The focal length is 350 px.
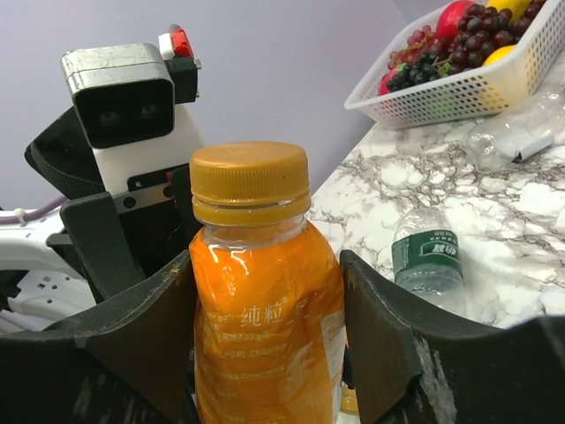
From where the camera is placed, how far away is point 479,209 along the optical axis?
0.43 m

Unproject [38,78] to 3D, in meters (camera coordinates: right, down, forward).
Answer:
(-0.416, -0.227, 0.591)

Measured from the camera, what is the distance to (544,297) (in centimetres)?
31.7

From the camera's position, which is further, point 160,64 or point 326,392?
point 160,64

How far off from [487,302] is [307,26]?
64.2 centimetres

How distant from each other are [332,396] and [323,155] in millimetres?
718

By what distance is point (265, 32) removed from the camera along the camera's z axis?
0.71 m

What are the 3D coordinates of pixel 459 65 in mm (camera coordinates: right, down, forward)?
(261, -216, 506)

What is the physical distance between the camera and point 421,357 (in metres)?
0.06

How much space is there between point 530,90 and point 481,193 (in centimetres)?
17.0

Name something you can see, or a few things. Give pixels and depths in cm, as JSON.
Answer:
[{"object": "green label", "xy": [427, 260], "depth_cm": 37.3}]

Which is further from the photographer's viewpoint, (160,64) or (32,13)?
(32,13)

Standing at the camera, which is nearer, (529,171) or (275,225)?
(275,225)

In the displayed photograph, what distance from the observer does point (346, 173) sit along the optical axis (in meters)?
0.75

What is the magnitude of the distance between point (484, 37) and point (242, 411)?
22.79 inches

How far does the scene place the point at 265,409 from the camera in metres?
0.11

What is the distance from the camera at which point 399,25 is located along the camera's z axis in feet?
2.65

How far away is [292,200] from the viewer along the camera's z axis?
0.364 ft
